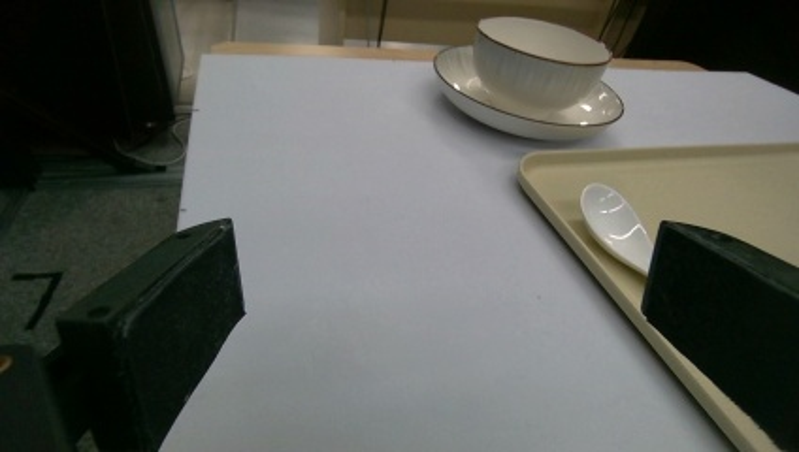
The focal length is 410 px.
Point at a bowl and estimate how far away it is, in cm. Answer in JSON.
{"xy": [539, 61], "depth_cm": 31.0}
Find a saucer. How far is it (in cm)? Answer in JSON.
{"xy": [545, 127], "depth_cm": 32.3}
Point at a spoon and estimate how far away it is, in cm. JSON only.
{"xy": [617, 230], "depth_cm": 25.4}
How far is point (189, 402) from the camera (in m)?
0.160
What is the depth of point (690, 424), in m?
0.180
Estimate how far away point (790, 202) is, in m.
0.336
